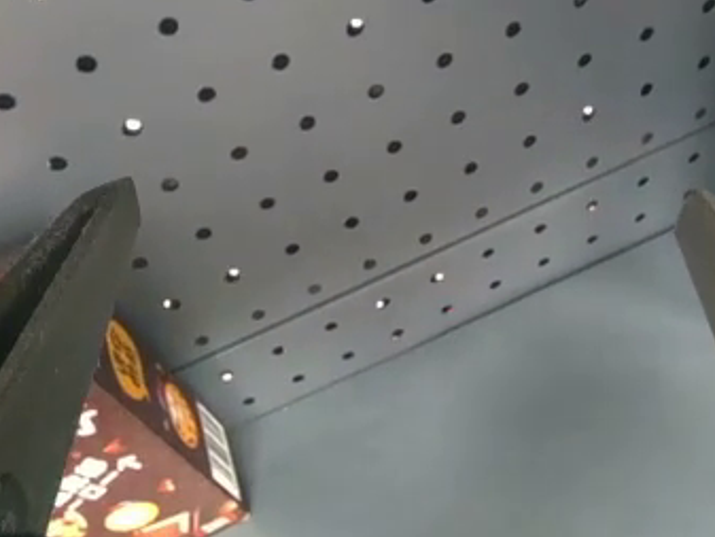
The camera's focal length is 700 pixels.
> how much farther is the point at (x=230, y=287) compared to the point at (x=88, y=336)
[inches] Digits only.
6.3
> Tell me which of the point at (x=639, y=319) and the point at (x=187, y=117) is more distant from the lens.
point at (x=639, y=319)
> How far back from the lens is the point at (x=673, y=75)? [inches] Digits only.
10.7
